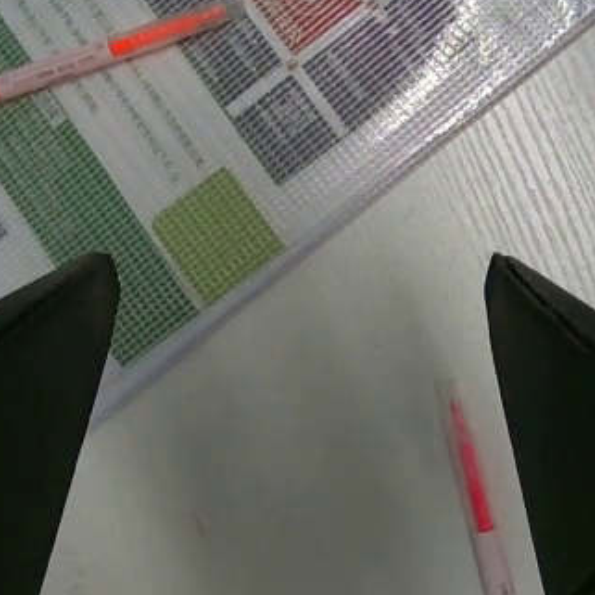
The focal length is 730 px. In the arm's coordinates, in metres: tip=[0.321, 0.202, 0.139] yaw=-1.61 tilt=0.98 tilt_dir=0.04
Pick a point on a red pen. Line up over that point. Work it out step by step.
Red pen: pixel (484, 534)
Going straight down, the gripper lands at: (351, 267)
Error right in the image ~ 0.049 m
Error up in the image ~ -0.094 m
Image right, in the arm's axes = (cos(yaw), sin(yaw)) = (cos(-1.61), sin(-1.61)) = (-0.039, -0.999)
Image up, in the arm's axes = (-sin(yaw), cos(yaw)) = (0.999, -0.039)
Move = error right * image right + error up * image up = 0.049 * (-0.039, -0.999) + (-0.094) * (0.999, -0.039) = (-0.096, -0.045) m
Goal = tip + move = (0.321, 0.202) + (-0.096, -0.045) = (0.225, 0.157) m
Distance to move = sqrt((-0.096)**2 + (-0.045)**2) = 0.106 m
Lined up before the move (within 0.02 m)? 0.106 >= 0.02, so no
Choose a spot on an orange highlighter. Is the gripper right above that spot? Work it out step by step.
Orange highlighter: pixel (67, 65)
Going straight down, the gripper lands at: (351, 267)
Error right in the image ~ -0.112 m
Error up in the image ~ 0.077 m
Image right, in the arm's axes = (cos(yaw), sin(yaw)) = (cos(-1.61), sin(-1.61)) = (-0.039, -0.999)
Image up, in the arm's axes = (-sin(yaw), cos(yaw)) = (0.999, -0.039)
Move = error right * image right + error up * image up = -0.112 * (-0.039, -0.999) + 0.077 * (0.999, -0.039) = (0.081, 0.109) m
Goal = tip + move = (0.321, 0.202) + (0.081, 0.109) = (0.402, 0.311) m
Distance to move = sqrt(0.081**2 + 0.109**2) = 0.136 m
Lined up (within 0.02 m)? 0.136 >= 0.02, so no
